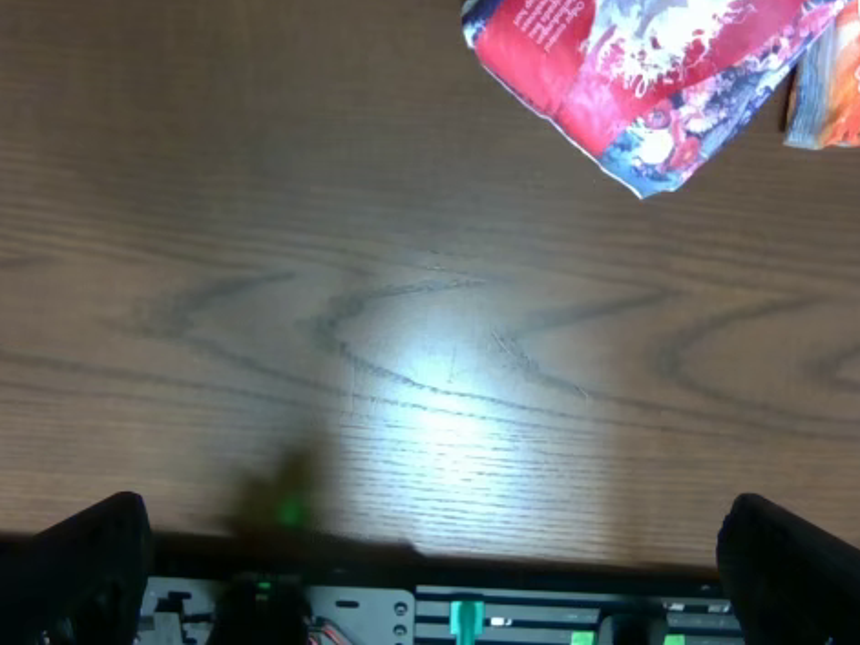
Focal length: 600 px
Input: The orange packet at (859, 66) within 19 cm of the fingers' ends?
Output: Nope.
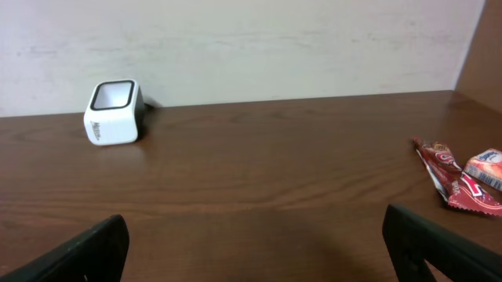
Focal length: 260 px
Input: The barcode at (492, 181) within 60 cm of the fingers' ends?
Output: Yep.
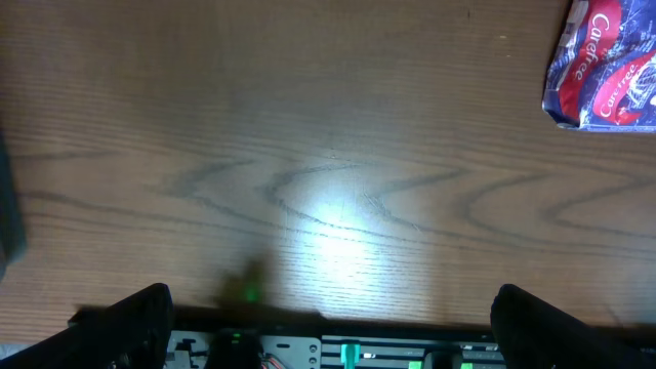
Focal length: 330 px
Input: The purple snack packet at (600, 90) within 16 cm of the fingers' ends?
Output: Nope.
